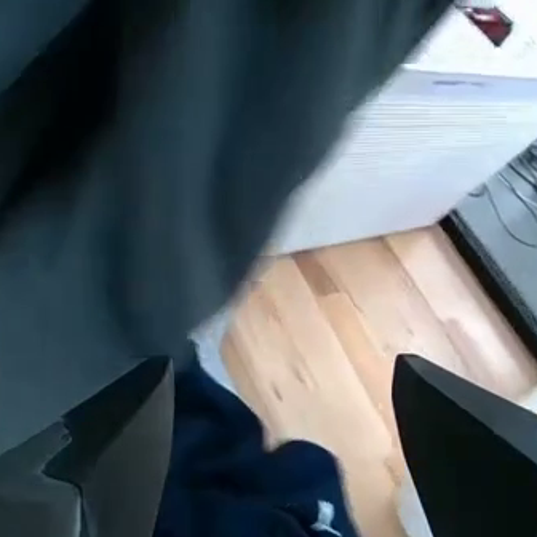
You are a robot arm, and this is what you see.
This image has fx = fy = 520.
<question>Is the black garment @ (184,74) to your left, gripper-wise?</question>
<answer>yes</answer>
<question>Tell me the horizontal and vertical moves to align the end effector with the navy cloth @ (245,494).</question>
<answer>0.5 cm to the left, 14.9 cm down</answer>
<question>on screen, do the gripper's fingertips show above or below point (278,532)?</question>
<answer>above</answer>
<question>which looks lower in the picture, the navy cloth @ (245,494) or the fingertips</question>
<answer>the navy cloth @ (245,494)</answer>
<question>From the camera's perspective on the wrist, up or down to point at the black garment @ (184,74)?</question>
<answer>up</answer>
